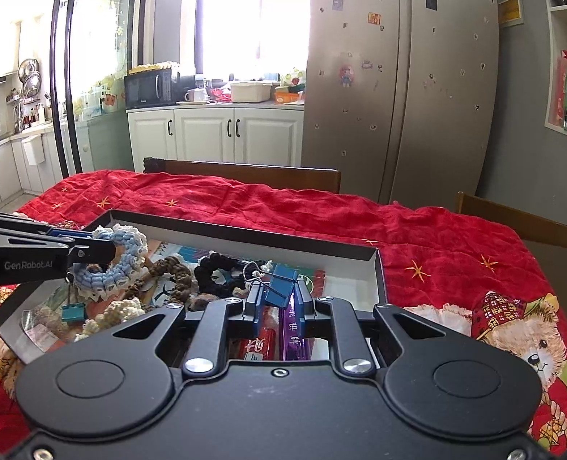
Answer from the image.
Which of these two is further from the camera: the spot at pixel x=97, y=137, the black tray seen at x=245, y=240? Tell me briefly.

The spot at pixel x=97, y=137 lies farther out.

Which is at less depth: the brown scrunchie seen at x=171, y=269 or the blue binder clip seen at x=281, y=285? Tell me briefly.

That would be the blue binder clip.

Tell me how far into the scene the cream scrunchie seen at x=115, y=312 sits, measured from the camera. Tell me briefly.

Roughly 17.5 cm from the viewpoint.

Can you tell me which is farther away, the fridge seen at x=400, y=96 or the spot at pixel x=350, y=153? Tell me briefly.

It's the spot at pixel x=350, y=153.

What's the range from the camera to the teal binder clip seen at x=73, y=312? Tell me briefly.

About 17.8 cm from the camera.

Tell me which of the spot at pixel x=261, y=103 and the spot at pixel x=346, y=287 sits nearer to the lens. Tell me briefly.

Going with the spot at pixel x=346, y=287.

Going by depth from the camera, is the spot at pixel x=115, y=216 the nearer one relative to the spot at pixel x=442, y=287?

No

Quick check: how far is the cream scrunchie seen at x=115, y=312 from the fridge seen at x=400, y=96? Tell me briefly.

~122.0 cm

